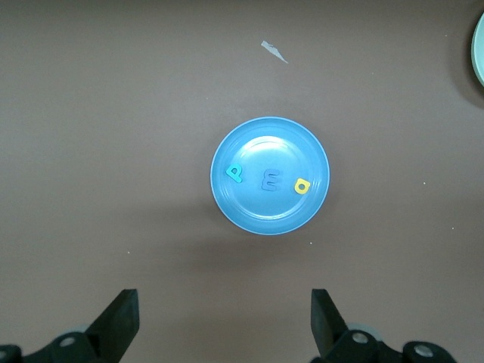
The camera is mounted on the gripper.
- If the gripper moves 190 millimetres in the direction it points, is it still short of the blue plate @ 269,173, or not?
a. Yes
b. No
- a
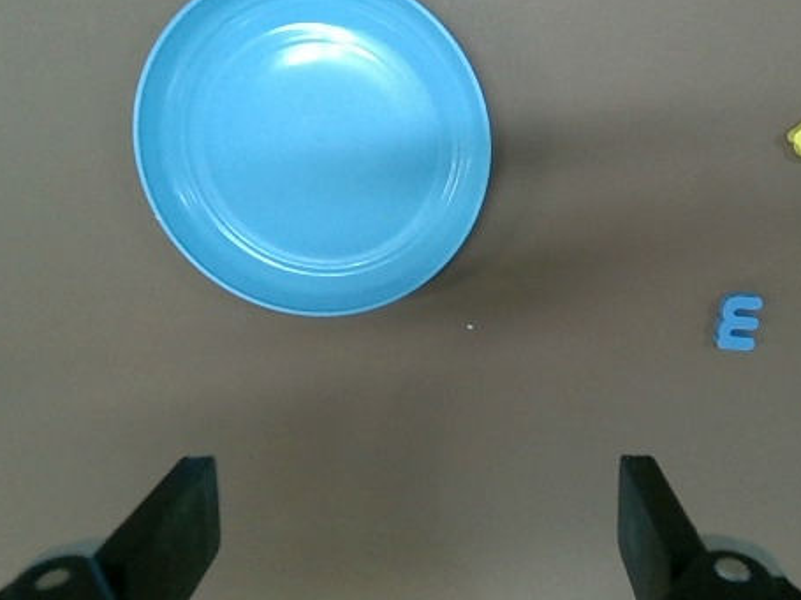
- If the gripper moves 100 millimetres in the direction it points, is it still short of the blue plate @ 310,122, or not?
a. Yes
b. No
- a
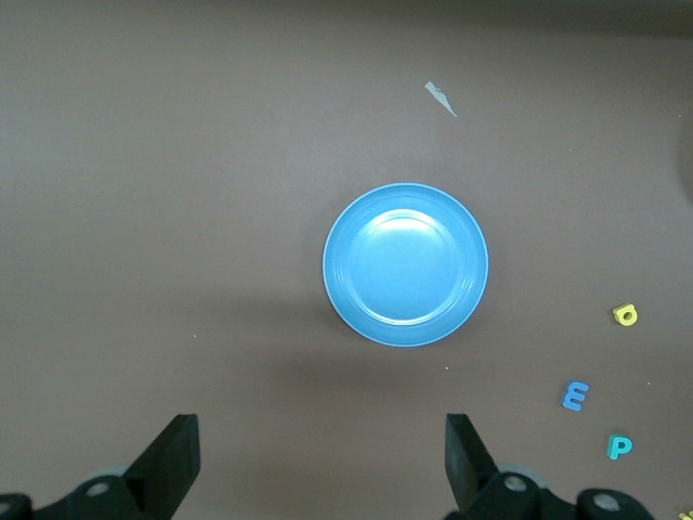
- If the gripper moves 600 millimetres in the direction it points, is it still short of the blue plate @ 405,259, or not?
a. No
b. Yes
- a
